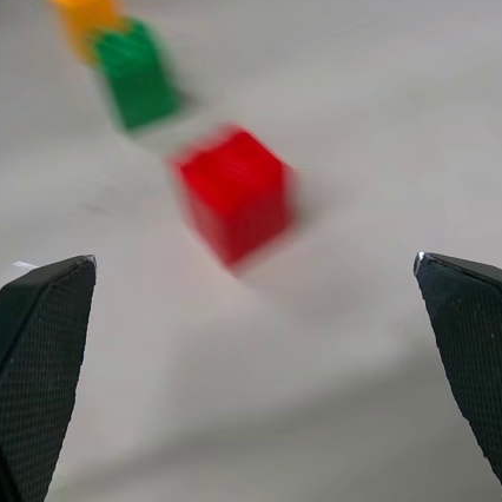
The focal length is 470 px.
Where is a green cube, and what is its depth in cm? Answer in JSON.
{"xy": [136, 72], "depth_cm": 20.9}
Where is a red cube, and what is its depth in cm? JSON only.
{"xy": [237, 183], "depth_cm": 15.5}
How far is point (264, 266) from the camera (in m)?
0.172
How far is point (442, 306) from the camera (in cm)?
9.1
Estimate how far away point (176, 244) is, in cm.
18.4
